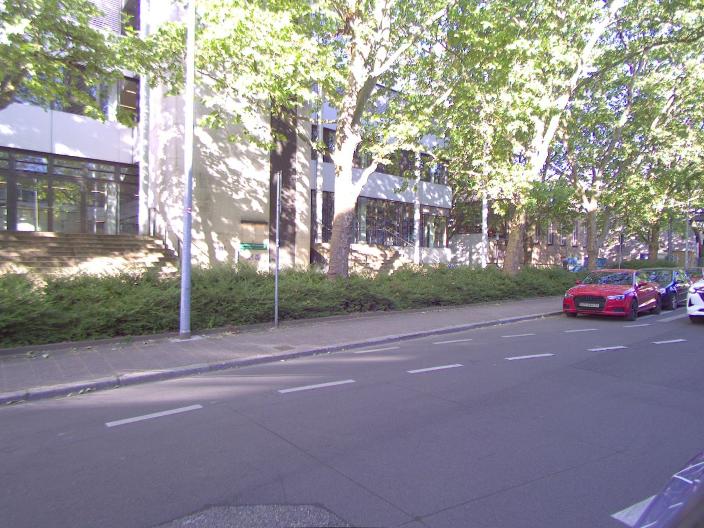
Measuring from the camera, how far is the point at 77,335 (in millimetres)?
7029

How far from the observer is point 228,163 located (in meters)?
17.1

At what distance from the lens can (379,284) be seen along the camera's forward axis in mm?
13621

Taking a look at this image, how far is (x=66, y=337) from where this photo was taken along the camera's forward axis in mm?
6948

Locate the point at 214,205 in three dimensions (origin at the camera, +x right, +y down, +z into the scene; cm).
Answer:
(-535, -218, 1676)

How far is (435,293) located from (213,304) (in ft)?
22.8

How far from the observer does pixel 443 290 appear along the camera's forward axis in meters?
13.7

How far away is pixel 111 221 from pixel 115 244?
19.3ft

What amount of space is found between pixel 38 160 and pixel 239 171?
9627mm

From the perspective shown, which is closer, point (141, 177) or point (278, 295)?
point (278, 295)

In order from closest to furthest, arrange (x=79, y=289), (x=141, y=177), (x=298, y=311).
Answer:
(x=79, y=289) → (x=298, y=311) → (x=141, y=177)

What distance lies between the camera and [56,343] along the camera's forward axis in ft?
22.0

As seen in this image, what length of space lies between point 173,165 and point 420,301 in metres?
10.5

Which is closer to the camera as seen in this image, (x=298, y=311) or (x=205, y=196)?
(x=298, y=311)

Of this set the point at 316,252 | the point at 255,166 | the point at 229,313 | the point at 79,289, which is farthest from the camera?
the point at 316,252

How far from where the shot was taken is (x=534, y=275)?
1766cm

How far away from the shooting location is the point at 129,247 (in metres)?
14.6

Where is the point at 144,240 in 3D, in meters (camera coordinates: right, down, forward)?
(-7.50, -0.80, 15.52)

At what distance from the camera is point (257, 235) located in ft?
59.2

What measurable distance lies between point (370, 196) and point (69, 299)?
23.4 m

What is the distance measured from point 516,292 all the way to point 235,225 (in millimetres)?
11040

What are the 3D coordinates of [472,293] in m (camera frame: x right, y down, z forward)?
(3.92, 0.93, 14.42)

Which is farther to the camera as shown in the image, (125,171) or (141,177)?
(125,171)
